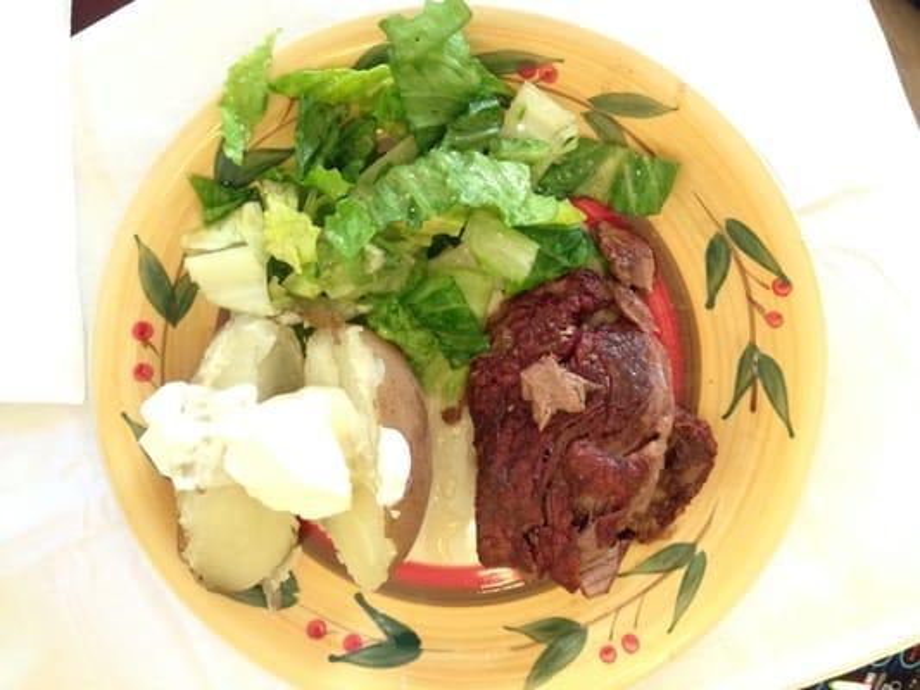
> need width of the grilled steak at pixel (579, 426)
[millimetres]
Roughly 92 mm
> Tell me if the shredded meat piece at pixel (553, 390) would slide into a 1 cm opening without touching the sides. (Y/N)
N
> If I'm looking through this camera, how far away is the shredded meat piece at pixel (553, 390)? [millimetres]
Roughly 541 mm
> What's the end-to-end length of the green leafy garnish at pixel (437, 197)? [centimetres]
Roughly 8.2 cm
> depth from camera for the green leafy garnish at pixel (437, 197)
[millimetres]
Roughly 532 mm
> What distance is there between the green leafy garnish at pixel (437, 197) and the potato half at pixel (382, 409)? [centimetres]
Roughly 7.9 cm
